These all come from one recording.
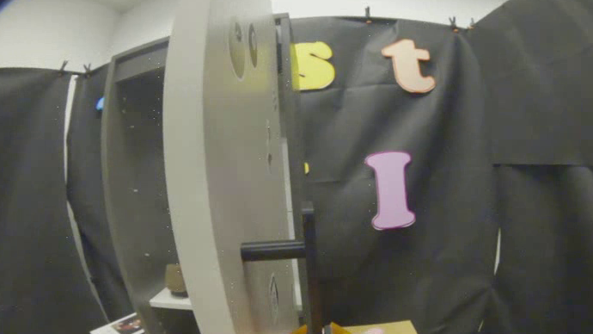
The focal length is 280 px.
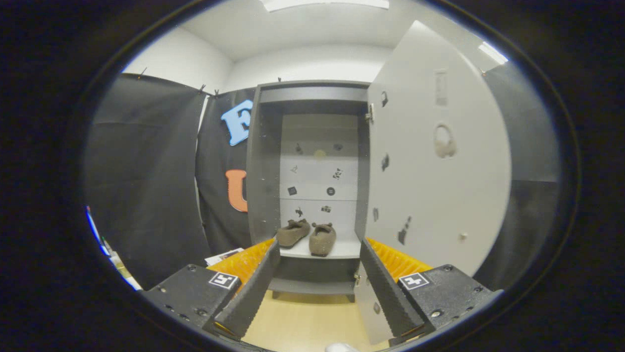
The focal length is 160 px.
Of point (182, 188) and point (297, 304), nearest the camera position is point (297, 304).
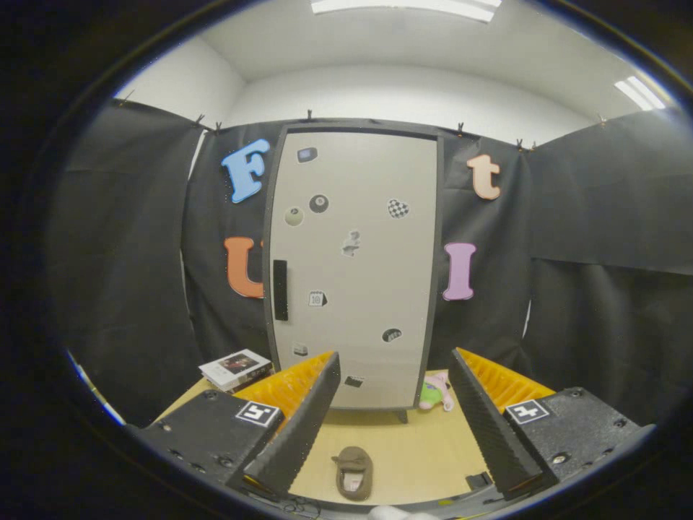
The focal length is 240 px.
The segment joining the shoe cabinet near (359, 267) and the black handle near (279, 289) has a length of 18.3 centimetres.
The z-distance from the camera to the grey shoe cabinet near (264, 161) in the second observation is 56.2 centimetres.
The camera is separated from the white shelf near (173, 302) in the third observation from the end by 24.5 centimetres.
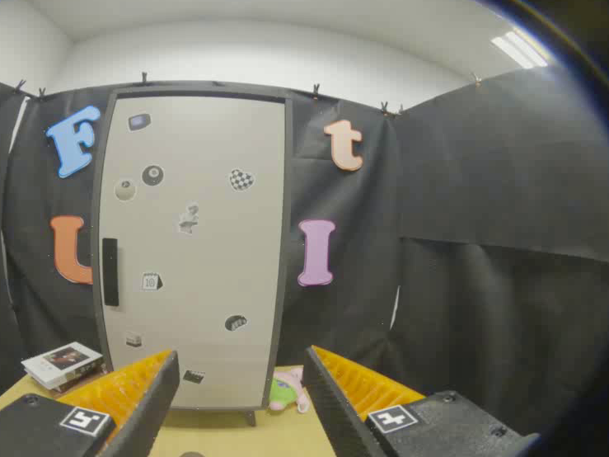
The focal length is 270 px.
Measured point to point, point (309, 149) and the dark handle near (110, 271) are 101.4 centimetres apart.
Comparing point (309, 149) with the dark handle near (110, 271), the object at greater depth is point (309, 149).
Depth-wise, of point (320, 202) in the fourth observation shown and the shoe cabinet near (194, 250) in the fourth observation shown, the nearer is the shoe cabinet near (194, 250) in the fourth observation shown.
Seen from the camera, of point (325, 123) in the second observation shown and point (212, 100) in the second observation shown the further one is point (212, 100) in the second observation shown.
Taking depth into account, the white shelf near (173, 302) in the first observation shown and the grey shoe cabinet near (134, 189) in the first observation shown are 14.5 centimetres apart.
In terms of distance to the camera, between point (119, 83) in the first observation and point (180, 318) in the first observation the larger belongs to point (180, 318) in the first observation.
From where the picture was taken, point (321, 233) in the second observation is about 51.6 centimetres away.
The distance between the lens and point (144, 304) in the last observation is 43.3 centimetres.
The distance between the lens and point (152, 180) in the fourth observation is 44.2 centimetres.
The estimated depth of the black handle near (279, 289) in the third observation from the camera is 50.5 centimetres.
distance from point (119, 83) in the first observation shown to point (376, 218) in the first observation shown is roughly 41.0 centimetres
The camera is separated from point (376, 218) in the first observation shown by 42.0 centimetres.
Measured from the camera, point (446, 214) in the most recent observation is 110.4 centimetres away.
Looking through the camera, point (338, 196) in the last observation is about 122.1 centimetres away.
